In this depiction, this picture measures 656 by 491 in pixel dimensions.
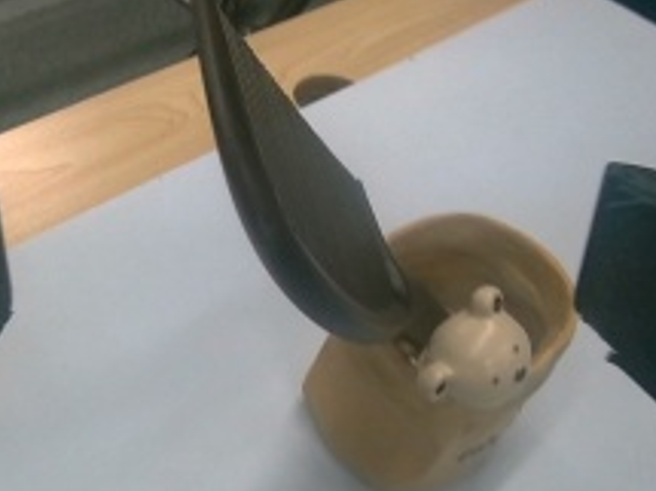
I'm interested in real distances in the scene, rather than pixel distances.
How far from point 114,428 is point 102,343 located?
0.040 meters

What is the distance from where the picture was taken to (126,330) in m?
0.279

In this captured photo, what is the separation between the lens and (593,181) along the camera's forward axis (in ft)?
1.302

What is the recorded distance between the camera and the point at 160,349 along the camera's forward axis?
0.906 ft

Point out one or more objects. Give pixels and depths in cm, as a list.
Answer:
- cup (382, 431): 22.6 cm

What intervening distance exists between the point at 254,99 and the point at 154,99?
0.333m

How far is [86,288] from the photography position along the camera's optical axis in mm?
289

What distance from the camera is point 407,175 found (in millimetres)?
374

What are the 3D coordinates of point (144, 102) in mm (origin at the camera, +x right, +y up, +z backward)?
(-116, 91, -409)

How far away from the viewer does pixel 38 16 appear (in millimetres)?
1483

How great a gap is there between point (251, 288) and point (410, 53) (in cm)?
26.2

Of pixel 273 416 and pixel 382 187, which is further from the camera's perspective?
pixel 382 187

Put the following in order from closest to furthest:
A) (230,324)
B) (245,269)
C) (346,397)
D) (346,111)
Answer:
(346,397) → (230,324) → (245,269) → (346,111)

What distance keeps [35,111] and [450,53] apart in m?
1.064

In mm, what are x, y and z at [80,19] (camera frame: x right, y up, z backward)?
(-584, 534, -1505)

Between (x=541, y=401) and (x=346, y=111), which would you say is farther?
(x=346, y=111)

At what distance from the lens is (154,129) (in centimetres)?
39.3

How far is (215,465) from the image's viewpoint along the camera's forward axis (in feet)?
0.816
